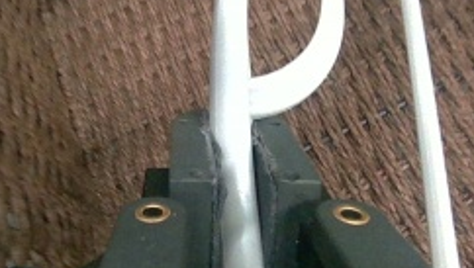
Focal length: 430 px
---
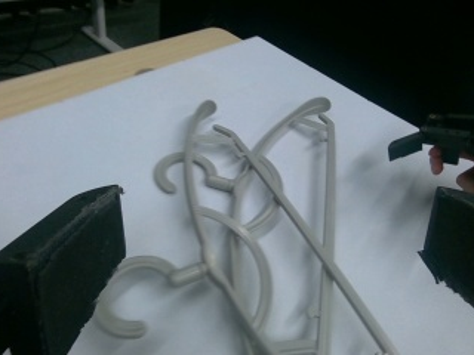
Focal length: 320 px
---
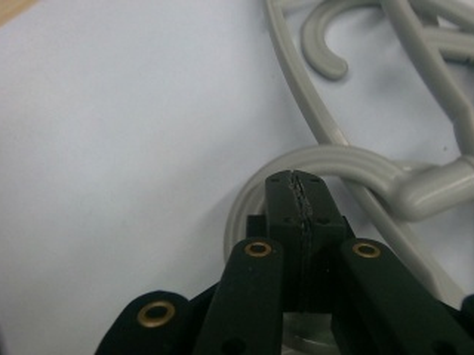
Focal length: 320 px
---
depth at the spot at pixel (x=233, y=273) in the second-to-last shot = 28.1 centimetres
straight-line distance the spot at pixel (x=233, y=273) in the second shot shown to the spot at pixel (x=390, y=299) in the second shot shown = 15.3 centimetres
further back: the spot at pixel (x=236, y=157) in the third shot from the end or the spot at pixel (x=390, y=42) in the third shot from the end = The spot at pixel (x=390, y=42) in the third shot from the end
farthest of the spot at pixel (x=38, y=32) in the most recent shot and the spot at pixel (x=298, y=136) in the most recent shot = The spot at pixel (x=38, y=32) in the most recent shot
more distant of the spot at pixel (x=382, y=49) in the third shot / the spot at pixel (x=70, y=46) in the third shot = The spot at pixel (x=70, y=46) in the third shot
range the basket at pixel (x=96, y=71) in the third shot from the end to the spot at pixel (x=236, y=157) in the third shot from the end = 17.7 centimetres
